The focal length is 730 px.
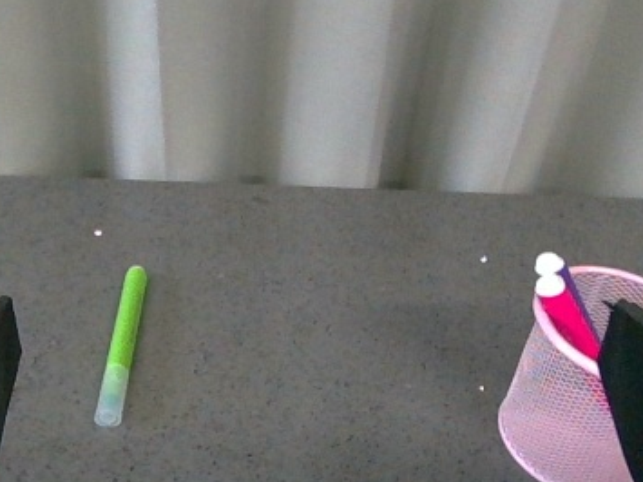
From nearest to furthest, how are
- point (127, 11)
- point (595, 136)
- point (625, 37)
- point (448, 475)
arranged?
point (448, 475) → point (127, 11) → point (625, 37) → point (595, 136)

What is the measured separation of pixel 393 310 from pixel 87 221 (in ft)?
0.830

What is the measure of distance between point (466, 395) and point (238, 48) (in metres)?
0.320

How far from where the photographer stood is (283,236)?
23.20 inches

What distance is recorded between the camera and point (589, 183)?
727 millimetres

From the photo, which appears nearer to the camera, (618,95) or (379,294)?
(379,294)

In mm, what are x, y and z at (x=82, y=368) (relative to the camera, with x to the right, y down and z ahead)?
(-152, 81, 452)

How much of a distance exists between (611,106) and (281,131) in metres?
0.299

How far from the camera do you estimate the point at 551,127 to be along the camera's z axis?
67.7 centimetres

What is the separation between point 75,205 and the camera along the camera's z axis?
59.2cm

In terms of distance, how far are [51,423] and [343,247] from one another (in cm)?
26.4

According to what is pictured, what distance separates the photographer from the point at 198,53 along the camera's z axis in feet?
1.857

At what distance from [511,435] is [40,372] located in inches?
11.28

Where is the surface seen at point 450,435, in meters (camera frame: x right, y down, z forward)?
(0.075, 0.114, 0.450)

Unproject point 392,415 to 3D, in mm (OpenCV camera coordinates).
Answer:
(41, 105, 456)

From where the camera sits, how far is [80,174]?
0.664 m

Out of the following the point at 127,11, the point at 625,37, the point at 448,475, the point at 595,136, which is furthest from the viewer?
the point at 595,136

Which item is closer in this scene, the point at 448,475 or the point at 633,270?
the point at 448,475

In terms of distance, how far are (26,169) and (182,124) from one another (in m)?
0.156

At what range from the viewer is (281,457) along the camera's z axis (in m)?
0.421

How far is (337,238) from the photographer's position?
0.596 metres

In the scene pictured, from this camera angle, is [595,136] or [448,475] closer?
[448,475]

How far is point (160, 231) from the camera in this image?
577 mm
